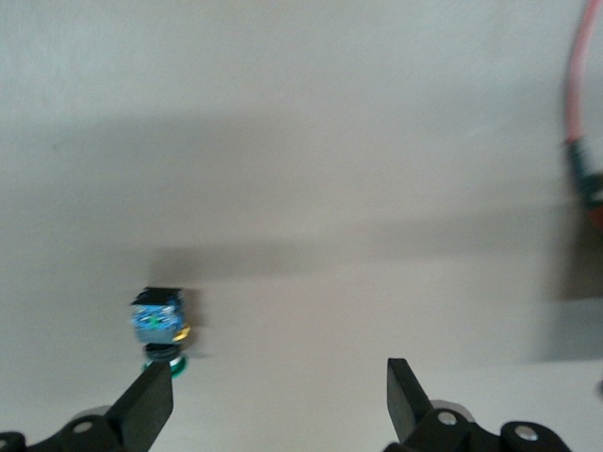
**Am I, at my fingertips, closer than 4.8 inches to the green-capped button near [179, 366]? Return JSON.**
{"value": false}

